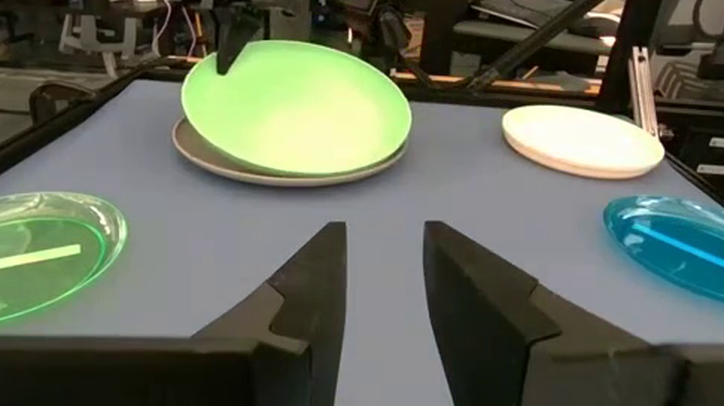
Could you check whether the gripper is right or left of the translucent blue plate at (x=709, y=249) in this image?
Answer: Left.
Versus the grey plate at (x=200, y=152), is the translucent blue plate at (x=709, y=249) further right or further left in the image?
Answer: Right.
quick one: does the bright translucent green plate at (x=3, y=255) move right or left to get to the translucent blue plate at (x=709, y=249)?
Answer: Right.
Say whether the grey plate at (x=200, y=152) appears up or down from the translucent blue plate at (x=709, y=249) in the image.
Answer: Up.
Which vertical direction in the frame gets the bright translucent green plate at (x=3, y=255) over to the grey plate at (x=200, y=152)?
Answer: Up.
